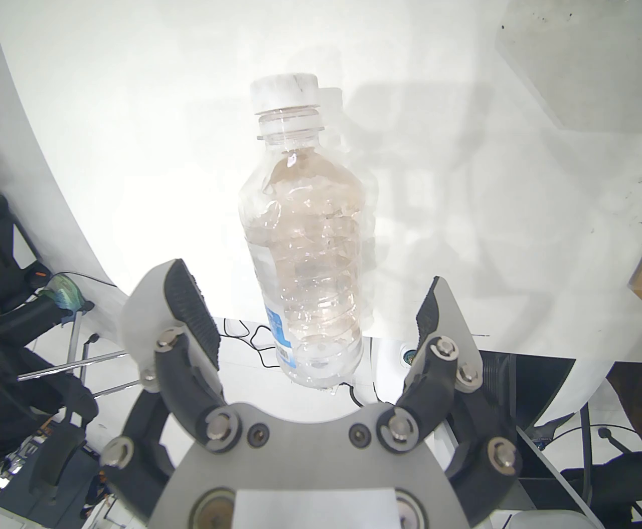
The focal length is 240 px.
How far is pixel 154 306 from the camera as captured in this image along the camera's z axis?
9.1cm

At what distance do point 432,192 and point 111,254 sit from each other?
294 millimetres

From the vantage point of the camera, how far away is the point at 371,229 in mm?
164

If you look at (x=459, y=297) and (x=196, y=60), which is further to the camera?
(x=459, y=297)

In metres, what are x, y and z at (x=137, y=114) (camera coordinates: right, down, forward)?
(-0.119, -0.104, 0.154)

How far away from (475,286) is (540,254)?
0.04m

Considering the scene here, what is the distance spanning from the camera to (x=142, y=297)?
0.09 meters

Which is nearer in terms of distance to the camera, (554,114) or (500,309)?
(554,114)

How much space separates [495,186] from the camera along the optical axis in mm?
133

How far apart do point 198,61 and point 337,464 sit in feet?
0.64

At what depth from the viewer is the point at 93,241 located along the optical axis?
231 millimetres

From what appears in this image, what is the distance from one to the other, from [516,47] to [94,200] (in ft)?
1.02

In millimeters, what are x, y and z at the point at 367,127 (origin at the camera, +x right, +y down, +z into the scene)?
(31, -78, 132)

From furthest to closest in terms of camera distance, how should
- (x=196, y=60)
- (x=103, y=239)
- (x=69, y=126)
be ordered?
(x=103, y=239), (x=69, y=126), (x=196, y=60)

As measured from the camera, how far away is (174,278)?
103 mm

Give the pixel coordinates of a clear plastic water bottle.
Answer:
(306, 261)

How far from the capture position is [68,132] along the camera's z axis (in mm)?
171

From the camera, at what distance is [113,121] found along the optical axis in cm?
16.0
